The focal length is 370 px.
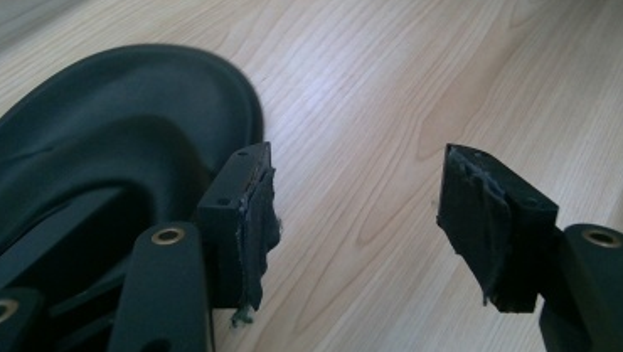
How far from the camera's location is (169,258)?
2.55 inches

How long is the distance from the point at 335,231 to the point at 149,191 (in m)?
0.09

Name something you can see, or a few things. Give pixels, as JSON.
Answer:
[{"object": "black flip-flop", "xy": [106, 159]}]

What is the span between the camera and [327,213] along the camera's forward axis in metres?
0.18

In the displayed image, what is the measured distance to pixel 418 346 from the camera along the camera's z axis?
170 millimetres

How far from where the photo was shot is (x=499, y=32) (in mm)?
238

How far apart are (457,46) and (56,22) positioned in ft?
0.76

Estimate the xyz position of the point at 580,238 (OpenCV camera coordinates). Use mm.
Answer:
(50, 12, 66)

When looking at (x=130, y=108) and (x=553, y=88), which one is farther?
(x=553, y=88)

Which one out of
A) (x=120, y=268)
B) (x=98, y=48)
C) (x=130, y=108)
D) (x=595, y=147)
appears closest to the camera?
(x=120, y=268)

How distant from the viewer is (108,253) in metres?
0.14

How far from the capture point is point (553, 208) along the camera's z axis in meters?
0.07

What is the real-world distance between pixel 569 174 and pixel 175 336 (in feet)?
0.78

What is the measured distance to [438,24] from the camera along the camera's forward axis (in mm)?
232

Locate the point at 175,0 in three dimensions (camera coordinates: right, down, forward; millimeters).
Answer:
(-78, -102, 210)

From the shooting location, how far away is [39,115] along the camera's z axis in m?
0.17

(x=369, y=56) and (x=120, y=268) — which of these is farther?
(x=369, y=56)

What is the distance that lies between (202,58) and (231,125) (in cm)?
3.9
